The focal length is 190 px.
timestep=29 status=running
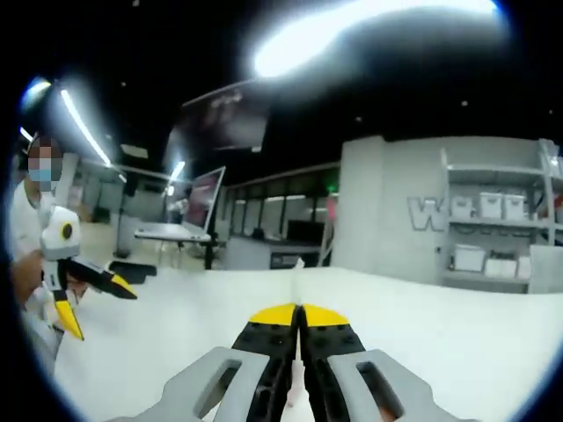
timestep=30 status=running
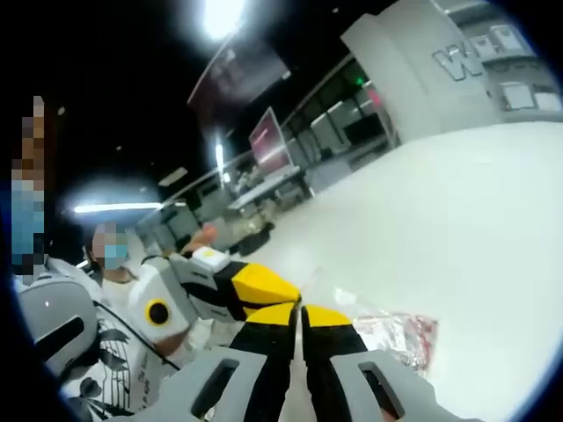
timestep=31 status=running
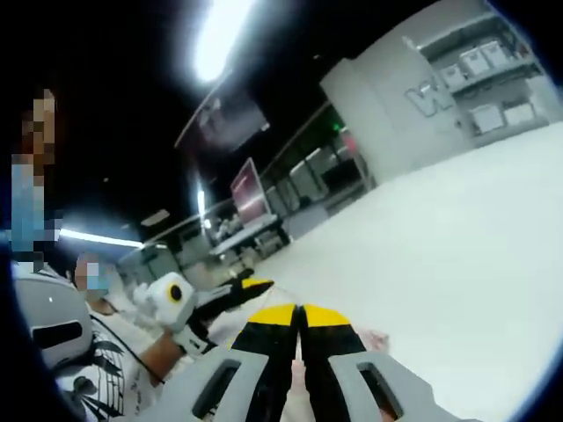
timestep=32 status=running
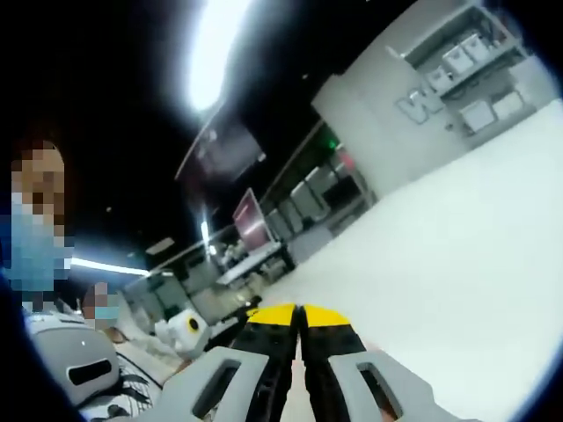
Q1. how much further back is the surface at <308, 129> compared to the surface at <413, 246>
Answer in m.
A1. 3.47

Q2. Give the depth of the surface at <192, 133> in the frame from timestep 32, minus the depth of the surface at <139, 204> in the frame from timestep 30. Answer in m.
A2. -1.57

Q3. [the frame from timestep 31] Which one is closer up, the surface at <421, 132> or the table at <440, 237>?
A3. table at <440, 237>

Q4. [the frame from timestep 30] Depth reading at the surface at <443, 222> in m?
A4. 0.20

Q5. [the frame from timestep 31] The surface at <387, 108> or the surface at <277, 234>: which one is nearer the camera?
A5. surface at <277, 234>

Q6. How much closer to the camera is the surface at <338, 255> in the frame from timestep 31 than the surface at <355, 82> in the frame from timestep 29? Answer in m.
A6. 1.58

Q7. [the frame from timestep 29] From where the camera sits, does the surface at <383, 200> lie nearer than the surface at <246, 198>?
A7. Yes.

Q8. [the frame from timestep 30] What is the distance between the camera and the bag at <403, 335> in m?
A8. 0.10

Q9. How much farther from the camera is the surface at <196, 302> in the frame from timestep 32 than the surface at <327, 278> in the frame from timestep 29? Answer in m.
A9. 2.39

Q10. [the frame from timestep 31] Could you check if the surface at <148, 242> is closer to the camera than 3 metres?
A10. No.

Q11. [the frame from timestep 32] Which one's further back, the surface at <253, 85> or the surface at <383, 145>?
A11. surface at <383, 145>

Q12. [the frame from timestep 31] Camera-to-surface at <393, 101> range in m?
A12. 2.27

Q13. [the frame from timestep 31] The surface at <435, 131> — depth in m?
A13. 2.02

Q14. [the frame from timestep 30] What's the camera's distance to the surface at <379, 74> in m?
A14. 2.05

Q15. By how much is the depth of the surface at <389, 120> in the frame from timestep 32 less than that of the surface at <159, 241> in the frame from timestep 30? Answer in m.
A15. 1.69

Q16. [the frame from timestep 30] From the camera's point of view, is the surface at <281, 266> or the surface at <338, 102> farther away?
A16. surface at <338, 102>

